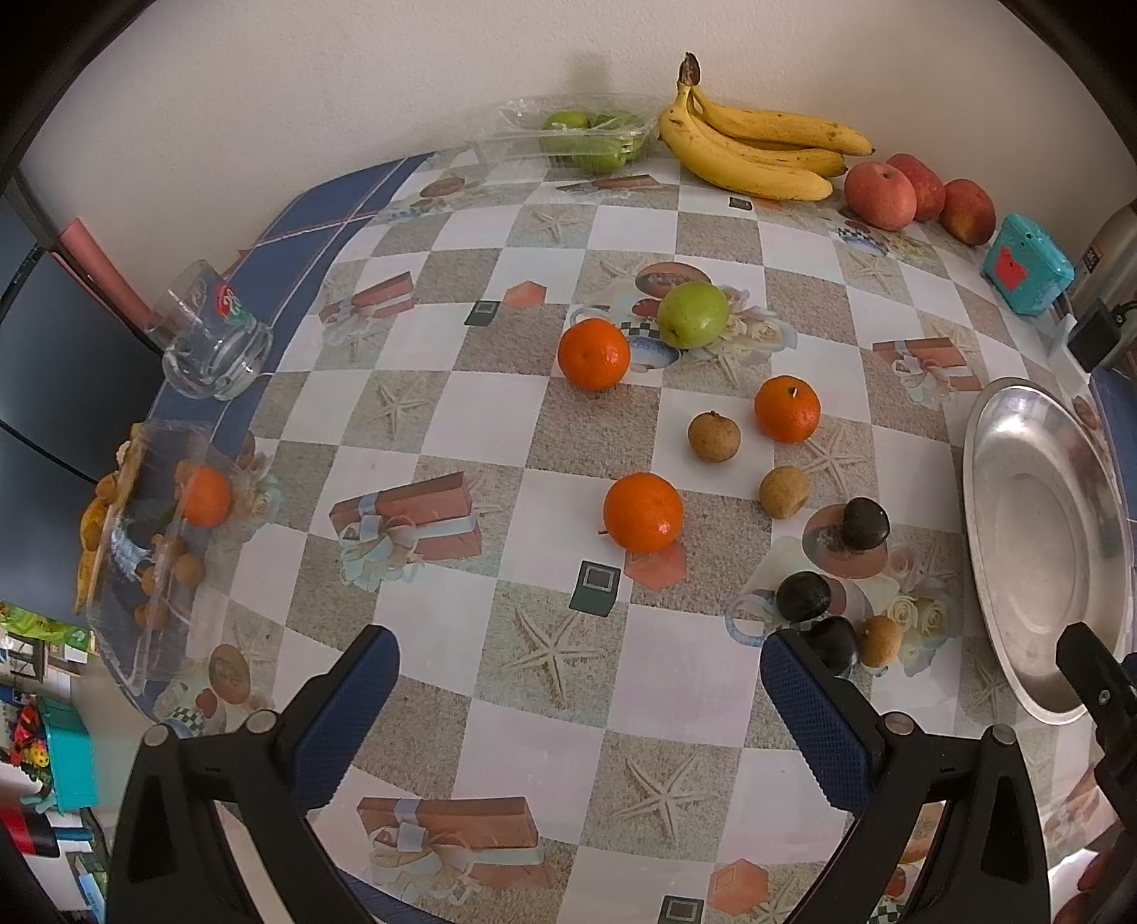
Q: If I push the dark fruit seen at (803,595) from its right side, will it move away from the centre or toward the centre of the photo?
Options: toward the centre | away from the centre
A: toward the centre
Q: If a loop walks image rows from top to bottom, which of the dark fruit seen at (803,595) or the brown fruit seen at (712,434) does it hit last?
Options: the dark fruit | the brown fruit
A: the dark fruit
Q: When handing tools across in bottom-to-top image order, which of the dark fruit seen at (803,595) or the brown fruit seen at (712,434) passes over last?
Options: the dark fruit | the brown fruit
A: the brown fruit
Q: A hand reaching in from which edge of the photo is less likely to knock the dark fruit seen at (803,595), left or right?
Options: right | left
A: left
